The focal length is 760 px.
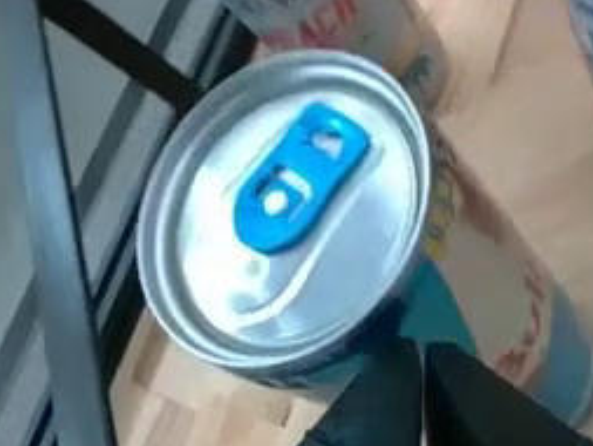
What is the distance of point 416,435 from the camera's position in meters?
0.075

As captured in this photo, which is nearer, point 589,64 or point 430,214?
point 430,214

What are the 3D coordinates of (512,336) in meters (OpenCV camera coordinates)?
(0.041, 0.021, 0.140)

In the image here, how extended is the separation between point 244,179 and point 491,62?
0.726ft

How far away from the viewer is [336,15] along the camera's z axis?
26.1 centimetres

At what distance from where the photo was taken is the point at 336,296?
0.108 metres

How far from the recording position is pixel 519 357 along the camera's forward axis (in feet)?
0.476

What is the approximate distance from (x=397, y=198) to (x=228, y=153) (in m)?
0.032

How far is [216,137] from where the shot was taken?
130 mm

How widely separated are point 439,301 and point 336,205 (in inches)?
0.87

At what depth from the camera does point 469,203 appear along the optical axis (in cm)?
12.5

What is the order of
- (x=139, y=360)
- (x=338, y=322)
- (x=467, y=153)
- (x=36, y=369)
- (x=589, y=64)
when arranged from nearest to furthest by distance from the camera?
1. (x=338, y=322)
2. (x=589, y=64)
3. (x=467, y=153)
4. (x=139, y=360)
5. (x=36, y=369)

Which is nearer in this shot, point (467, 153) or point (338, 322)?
point (338, 322)

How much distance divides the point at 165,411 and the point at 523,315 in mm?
228

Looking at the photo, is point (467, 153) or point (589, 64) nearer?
point (589, 64)

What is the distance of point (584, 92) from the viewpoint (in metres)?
0.242

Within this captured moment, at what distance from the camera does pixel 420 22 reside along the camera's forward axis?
30.0cm

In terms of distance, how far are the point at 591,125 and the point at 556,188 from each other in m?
0.023

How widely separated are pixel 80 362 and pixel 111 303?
0.235 m

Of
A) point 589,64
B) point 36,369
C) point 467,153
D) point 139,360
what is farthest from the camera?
point 36,369

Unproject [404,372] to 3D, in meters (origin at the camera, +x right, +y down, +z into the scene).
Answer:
(0.013, 0.018, 0.092)

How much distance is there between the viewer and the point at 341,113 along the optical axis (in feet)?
0.383

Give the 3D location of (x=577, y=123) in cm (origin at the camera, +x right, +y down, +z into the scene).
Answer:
(9.1, -3.2, 23.9)
